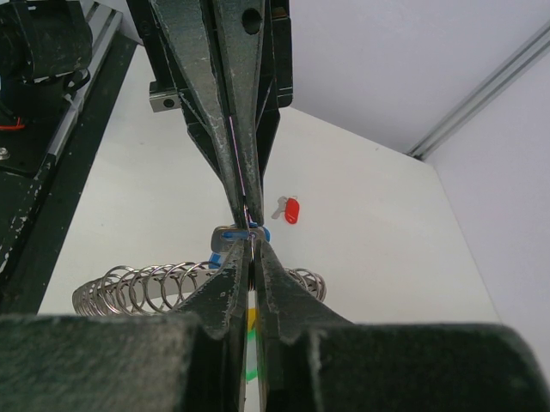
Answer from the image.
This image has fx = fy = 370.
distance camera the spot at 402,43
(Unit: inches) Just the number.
28.6
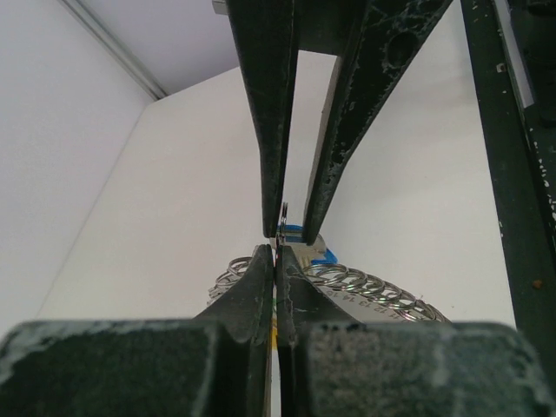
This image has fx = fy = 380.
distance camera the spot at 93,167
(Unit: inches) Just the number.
30.3
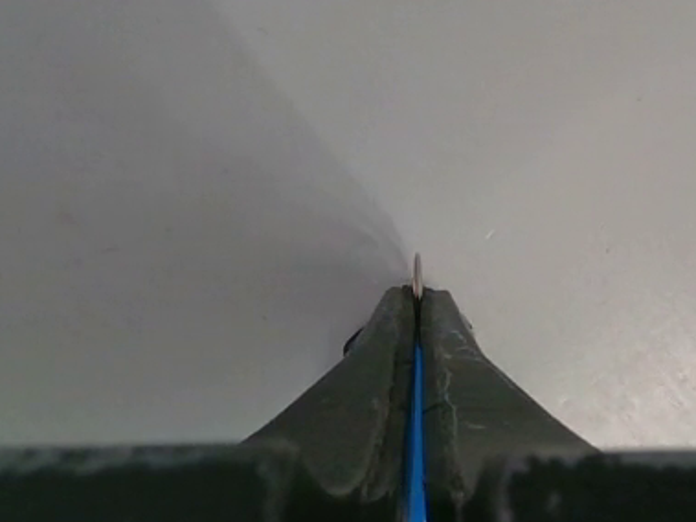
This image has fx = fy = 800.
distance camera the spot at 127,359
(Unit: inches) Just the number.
6.2
